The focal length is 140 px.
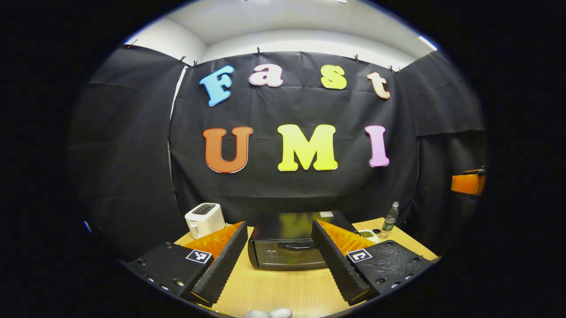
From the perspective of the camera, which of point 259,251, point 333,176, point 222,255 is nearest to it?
point 222,255

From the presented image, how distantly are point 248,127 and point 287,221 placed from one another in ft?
1.86

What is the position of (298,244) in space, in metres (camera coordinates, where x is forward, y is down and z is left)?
(0.291, 0.232, -0.043)

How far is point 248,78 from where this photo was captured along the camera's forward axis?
0.72 meters

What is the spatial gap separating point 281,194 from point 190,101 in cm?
86.9

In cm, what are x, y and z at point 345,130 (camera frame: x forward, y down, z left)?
(73.6, -20.7, -37.0)

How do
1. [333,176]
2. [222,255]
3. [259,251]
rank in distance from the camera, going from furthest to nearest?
[333,176], [259,251], [222,255]

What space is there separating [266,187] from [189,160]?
1.604ft

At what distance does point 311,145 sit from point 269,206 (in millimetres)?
427

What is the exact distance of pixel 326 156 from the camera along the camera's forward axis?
0.72 m

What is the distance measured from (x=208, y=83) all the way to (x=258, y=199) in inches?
35.34

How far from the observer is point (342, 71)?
28.23 inches

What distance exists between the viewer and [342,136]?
73.4 centimetres

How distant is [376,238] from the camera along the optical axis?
1.367ft

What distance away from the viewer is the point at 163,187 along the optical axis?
60.5 centimetres

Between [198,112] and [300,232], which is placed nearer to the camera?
[300,232]

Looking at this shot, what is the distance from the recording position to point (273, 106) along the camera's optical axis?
2.402ft

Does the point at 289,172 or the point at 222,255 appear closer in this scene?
the point at 222,255

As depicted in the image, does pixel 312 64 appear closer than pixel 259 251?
No

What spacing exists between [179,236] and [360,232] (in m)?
1.08

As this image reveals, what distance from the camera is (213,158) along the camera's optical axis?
72.5 centimetres

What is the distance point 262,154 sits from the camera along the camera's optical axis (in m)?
0.72

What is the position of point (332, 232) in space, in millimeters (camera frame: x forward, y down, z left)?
(107, 73, -47)
